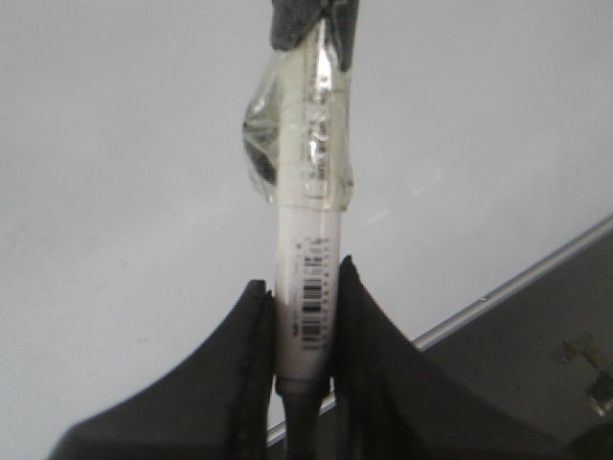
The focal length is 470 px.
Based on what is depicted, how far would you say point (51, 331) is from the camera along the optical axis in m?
0.333

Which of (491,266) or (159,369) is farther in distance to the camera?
(491,266)

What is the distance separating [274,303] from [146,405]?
0.150ft

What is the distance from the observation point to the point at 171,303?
1.159 feet

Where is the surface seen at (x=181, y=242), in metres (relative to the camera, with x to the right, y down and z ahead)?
(-0.090, 0.024, 0.336)

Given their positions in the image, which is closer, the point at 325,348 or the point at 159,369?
the point at 325,348

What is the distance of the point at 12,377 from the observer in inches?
13.35

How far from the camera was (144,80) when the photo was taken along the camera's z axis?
28.5 centimetres

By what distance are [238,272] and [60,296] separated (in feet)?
0.401

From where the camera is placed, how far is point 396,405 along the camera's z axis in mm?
65

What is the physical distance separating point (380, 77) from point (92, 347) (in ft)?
0.938

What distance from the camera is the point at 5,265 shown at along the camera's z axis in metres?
0.305

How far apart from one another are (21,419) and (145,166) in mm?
222

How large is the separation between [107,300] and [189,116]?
0.145 m

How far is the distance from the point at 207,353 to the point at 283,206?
0.035 metres

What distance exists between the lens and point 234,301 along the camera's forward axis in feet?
1.213

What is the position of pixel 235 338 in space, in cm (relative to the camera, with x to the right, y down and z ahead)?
(-1.3, 2.4, 8.6)

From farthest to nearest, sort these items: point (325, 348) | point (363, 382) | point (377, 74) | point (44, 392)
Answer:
point (44, 392) → point (377, 74) → point (325, 348) → point (363, 382)

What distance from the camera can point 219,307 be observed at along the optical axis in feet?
1.208

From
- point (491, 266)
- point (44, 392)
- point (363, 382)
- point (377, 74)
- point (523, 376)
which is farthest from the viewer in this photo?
point (523, 376)

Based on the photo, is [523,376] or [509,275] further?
[523,376]

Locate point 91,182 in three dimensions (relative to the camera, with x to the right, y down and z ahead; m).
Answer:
(-0.137, -0.017, 0.300)

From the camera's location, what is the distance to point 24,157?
282 millimetres
